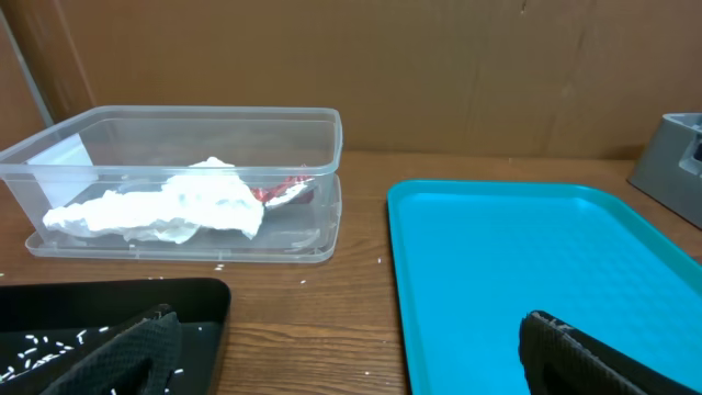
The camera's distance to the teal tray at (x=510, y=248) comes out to 15.3 inches.
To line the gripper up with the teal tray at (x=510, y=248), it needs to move 6.8 inches right.
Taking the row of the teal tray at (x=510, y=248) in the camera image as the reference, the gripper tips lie below it.
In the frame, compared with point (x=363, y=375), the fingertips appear higher.
